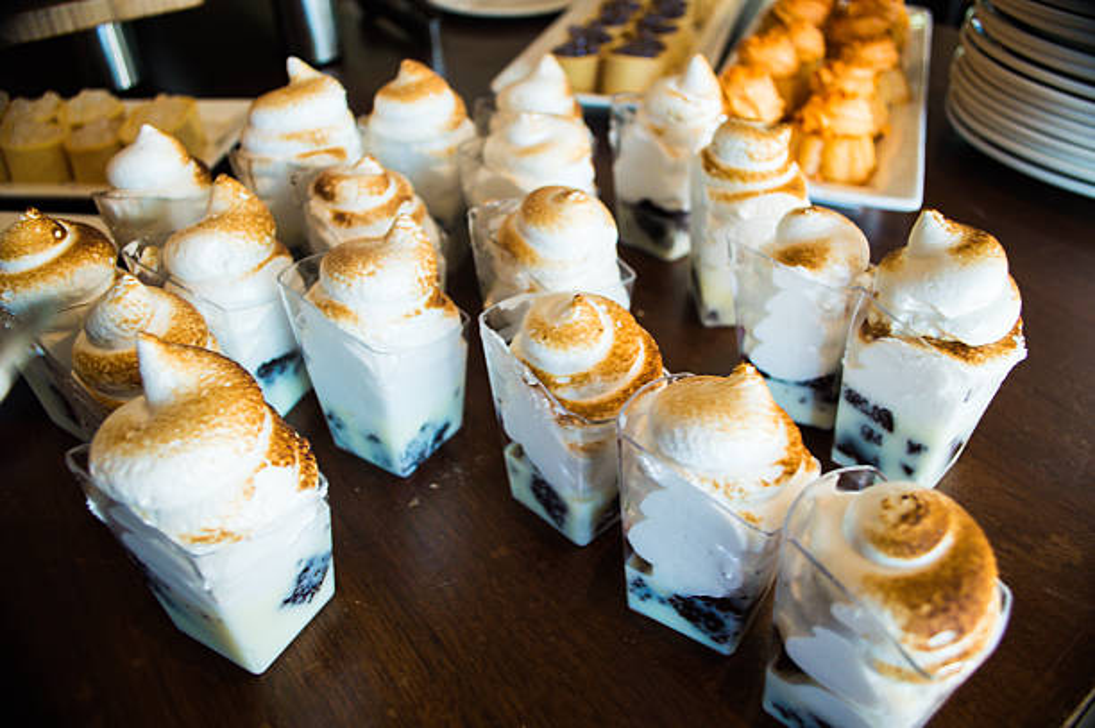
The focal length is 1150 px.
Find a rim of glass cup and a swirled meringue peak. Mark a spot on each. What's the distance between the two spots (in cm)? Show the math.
Rim of glass cup: at (190, 551), depth ≈ 26.8 cm
Swirled meringue peak: at (201, 449), depth ≈ 26.8 cm
Difference in the image plane ≈ 2.4 cm
Depth difference = 26.8 − 26.8 = 0.0 cm
Total distance = √(difference in the image plane² + depth difference²) = √(2.4² + 0.0²) = 2.4 cm
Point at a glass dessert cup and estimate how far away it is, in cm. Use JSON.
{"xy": [686, 542], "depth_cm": 28.1}
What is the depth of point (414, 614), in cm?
31.5
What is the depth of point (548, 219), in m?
0.356
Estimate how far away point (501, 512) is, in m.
0.343
